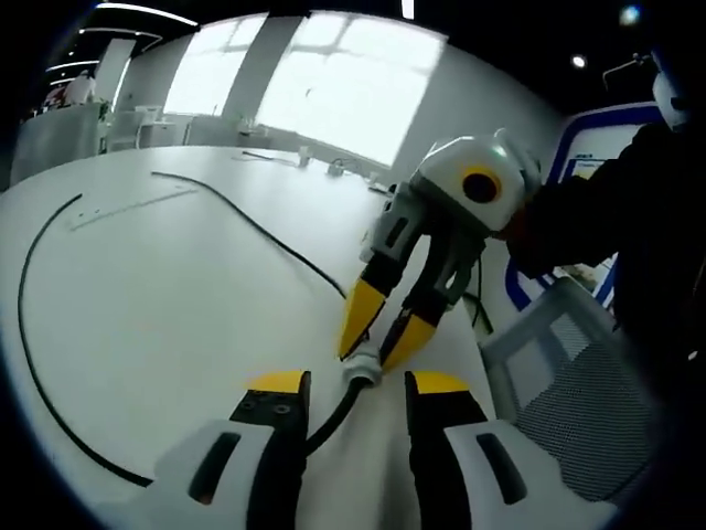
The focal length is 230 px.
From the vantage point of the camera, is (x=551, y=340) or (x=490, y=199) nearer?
(x=490, y=199)

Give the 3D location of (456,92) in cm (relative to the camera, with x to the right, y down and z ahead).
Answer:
(98.3, -174.8, 169.7)

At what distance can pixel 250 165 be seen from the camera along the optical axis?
2.571 feet

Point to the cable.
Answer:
(325, 424)

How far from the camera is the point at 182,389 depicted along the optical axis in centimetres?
10.7

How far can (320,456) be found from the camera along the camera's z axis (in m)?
0.11

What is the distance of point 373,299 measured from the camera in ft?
0.48

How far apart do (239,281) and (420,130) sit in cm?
230.7

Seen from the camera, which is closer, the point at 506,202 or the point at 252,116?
the point at 506,202

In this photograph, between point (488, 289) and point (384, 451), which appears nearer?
point (384, 451)

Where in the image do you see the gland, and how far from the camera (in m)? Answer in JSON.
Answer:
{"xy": [363, 374], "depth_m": 0.121}

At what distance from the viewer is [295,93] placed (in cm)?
204.7

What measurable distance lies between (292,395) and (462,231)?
16.4 cm

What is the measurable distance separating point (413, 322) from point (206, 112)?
3.74 meters

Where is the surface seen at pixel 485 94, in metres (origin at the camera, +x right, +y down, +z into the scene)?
(1.301, -1.754, 1.617)

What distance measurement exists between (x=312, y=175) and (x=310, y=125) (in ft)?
5.33

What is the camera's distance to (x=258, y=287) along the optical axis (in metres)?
0.23

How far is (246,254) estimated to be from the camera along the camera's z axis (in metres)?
0.27

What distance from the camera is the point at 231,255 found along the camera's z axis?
260mm
